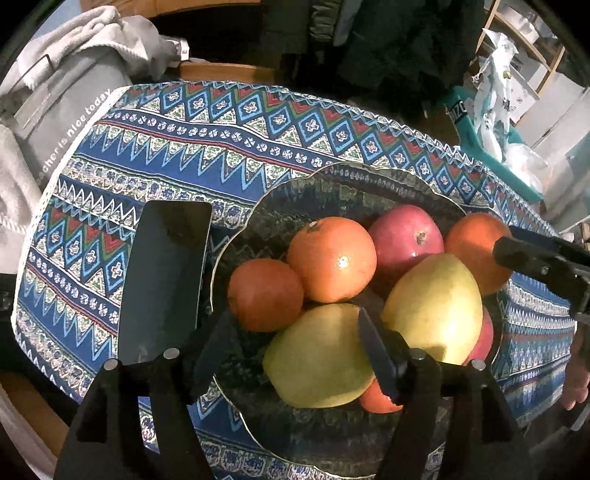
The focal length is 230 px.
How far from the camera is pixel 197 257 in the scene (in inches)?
6.90

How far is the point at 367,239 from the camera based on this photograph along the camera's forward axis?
0.489ft

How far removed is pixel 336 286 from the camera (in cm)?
14.0

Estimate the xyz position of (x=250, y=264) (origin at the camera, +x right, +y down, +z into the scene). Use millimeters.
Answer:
(-25, 9, 129)

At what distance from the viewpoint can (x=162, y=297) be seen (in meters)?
0.16

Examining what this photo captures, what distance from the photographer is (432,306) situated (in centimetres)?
9.2

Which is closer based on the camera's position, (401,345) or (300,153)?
(401,345)

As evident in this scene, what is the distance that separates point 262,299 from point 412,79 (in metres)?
0.57

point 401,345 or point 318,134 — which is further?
point 318,134

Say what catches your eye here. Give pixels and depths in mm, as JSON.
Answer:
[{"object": "worktop", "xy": [229, 148], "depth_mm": 207}, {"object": "red apple", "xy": [406, 233], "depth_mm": 147}, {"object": "darker small orange", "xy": [266, 294], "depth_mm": 121}, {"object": "bright orange", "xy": [332, 259], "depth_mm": 139}, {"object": "dark scalloped bowl", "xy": [332, 185], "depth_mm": 213}]

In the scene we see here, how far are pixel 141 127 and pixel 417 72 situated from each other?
0.56 meters

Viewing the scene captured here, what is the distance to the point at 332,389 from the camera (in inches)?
4.36

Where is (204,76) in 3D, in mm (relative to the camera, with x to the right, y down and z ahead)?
(-279, -540, 516)

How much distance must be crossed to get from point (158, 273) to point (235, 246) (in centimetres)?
8.3

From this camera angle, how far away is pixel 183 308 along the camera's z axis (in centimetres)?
15.9

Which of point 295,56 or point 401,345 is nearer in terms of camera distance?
point 401,345

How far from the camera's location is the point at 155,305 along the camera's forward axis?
6.16 inches

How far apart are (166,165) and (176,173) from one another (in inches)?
0.66
